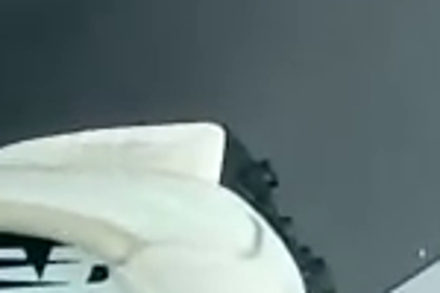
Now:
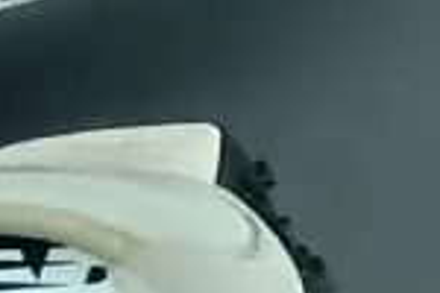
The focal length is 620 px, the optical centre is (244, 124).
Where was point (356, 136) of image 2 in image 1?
[192, 24]
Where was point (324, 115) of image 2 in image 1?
[152, 17]
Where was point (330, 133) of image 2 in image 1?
[164, 32]
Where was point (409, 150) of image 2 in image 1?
[252, 17]
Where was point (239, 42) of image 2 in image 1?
out of view
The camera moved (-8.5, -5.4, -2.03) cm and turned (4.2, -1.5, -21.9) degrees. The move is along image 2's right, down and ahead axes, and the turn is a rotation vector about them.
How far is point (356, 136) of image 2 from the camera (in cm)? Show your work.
In image 1: (192, 24)
Lens distortion: small
With the camera's turn undone = (192, 24) rotated by (-4.2, 1.5, 21.9) degrees = (240, 60)
Disparity in x = 240 − 356 = -116 px
Pixels from centre = 240 − 244 = -4 px
Depth = (focal length × move right − pixels from centre × move ahead) ÷ disparity = (620 × (-8.5) − (-4) × (-2.03)) ÷ (-116) = (-5270 − 8.12) ÷ (-116) = -5278.12 ÷ (-116) = 45.5 cm
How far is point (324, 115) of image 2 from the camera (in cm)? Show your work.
In image 1: (152, 17)
Lens distortion: small
With the camera's turn undone = (152, 17) rotated by (-4.2, 1.5, 21.9) degrees = (206, 39)
Disparity in x = 206 − 324 = -118 px
Pixels from centre = 206 − 244 = -38 px
Depth = (focal length × move right − pixels from centre × move ahead) ÷ disparity = (620 × (-8.5) − (-38) × (-2.03)) ÷ (-118) = (-5270 − 77.14) ÷ (-118) = -5347.14 ÷ (-118) = 45.3 cm
